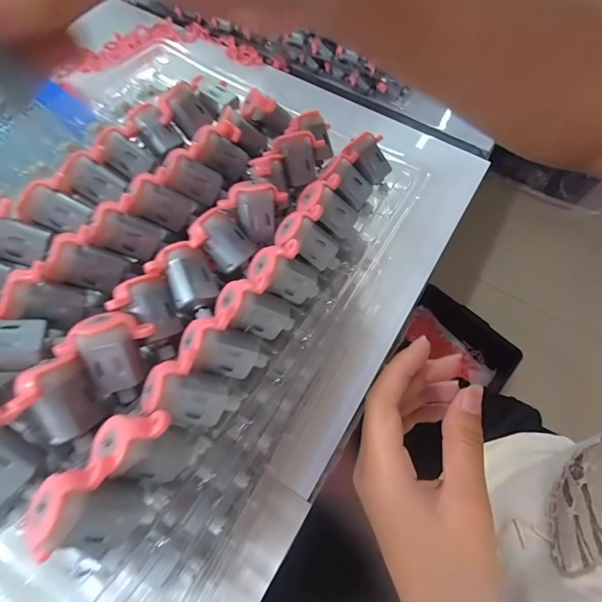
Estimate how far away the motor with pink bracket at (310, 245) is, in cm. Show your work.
Endpoints: (277, 227), (336, 261)
True size ≈ 3.3 cm
Size in pixels = √((336 - 277)² + (261 - 227)²) = 68 px
Focal length ≈ 370 px
Depth = focal length · true size / size in pixels = 370 · 3.3 / 68 = 18.0 cm
